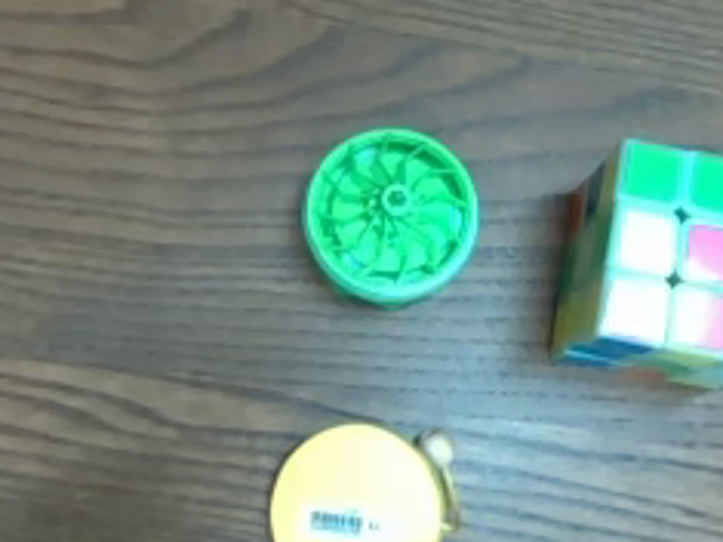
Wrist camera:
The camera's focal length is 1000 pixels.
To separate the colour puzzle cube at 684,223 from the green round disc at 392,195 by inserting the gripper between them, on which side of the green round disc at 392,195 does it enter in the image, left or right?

right

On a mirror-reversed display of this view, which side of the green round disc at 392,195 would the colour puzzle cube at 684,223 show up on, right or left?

left

